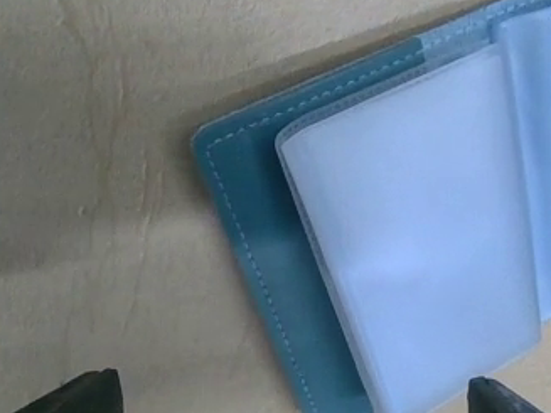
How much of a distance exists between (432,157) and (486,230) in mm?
32

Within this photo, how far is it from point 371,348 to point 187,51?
84 mm

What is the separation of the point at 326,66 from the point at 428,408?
0.097m

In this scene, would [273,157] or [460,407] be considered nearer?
[273,157]

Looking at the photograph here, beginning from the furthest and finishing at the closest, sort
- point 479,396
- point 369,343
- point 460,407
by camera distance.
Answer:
point 460,407 > point 369,343 > point 479,396

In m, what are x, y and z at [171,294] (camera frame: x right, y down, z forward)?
(-0.027, 0.023, 0.189)

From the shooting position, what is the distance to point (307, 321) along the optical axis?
192 mm

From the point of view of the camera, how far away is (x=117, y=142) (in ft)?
0.554

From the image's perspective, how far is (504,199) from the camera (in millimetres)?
186

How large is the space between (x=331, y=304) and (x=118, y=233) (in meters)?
0.057

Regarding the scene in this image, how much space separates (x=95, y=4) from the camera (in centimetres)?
15.6

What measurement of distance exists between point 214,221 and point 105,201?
2.7 centimetres

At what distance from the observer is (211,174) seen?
0.167 metres

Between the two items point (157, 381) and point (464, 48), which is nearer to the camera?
point (464, 48)

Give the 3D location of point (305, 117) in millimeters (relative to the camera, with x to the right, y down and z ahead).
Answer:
(7, -19, 163)

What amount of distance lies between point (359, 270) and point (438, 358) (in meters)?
0.039

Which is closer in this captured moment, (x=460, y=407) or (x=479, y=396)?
(x=479, y=396)

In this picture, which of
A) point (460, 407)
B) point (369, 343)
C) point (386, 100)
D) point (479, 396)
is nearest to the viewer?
point (479, 396)

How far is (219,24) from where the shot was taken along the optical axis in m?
0.163

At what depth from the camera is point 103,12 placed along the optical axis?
0.157 m

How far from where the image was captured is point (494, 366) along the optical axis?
20.3 cm

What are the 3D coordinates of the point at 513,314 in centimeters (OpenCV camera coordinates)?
(6.8, 3.1, 20.2)

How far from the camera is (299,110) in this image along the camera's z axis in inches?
6.52
